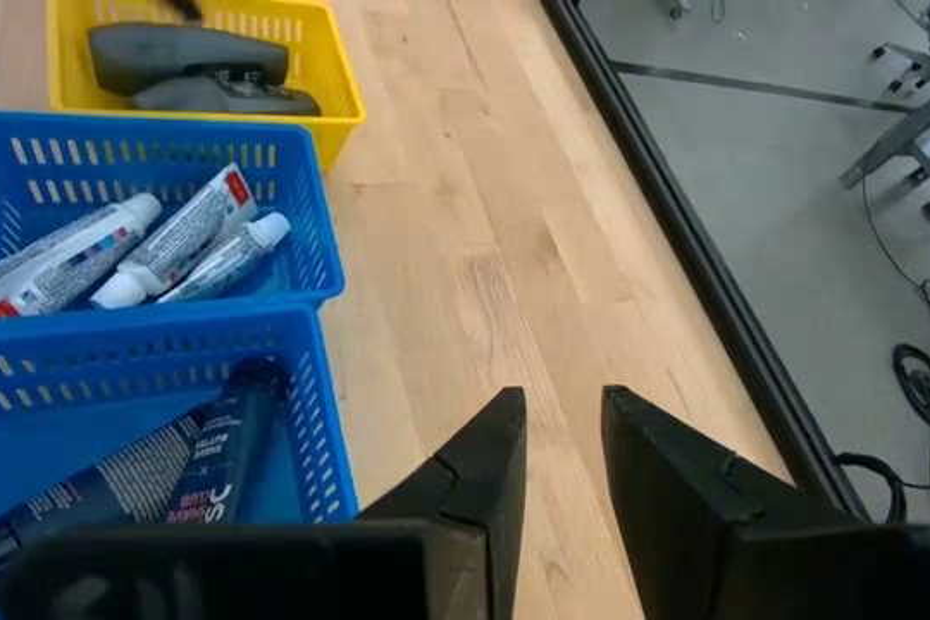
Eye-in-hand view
1. To center the gripper on the toothpaste tube located at column 235, row 257, go left or right?
[A] right
[B] left
B
2. can u tell if the dark blue tube located at column 247, row 410 is left or right of gripper
[A] left
[B] right
A
3. With 6 cm more along my pointing direction, would I still be short of the dark blue tube located at column 247, row 410?
[A] Yes
[B] No
A
4. How much more forward travel do the fingers need to be level with the toothpaste tube located at column 235, row 257?
[A] 19 cm
[B] 185 cm
[C] 40 cm
[D] 86 cm
A
5. To line the tool tip up with the dark blue tube located at column 247, row 410, do you move up or down in the image?
[A] down
[B] up
A
